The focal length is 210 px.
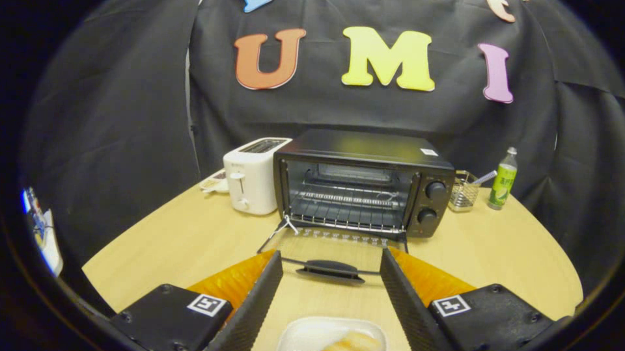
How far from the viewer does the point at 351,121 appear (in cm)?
71.4

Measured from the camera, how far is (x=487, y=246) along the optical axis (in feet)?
1.03

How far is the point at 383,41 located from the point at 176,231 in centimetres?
95.1

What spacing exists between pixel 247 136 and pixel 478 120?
0.91 meters

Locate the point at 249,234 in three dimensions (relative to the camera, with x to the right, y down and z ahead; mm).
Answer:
(-137, 144, 430)

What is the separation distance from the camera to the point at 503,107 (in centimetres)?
53.2

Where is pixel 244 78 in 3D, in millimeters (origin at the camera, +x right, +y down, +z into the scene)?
(-287, -451, 754)

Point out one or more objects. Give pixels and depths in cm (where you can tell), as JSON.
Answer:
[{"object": "wire mesh holder", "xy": [465, 192]}, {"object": "green bottle", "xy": [503, 179], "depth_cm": 40.2}, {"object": "wooden table", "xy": [172, 246], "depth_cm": 37.5}, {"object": "white plate", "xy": [309, 337]}, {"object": "wire rack", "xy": [345, 210]}, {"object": "white pop-up toaster", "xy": [250, 181], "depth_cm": 44.9}]

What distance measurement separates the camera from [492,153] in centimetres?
61.4

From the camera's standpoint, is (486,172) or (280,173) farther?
(486,172)

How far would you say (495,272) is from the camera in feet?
0.80

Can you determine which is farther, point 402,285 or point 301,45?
point 301,45

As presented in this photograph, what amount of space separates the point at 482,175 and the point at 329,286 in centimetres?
77.6

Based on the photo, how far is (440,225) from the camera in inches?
16.37

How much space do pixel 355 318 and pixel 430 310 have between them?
0.769 ft

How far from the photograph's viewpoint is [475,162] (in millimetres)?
650

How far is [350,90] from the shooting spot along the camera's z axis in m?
0.69

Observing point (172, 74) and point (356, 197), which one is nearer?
point (356, 197)
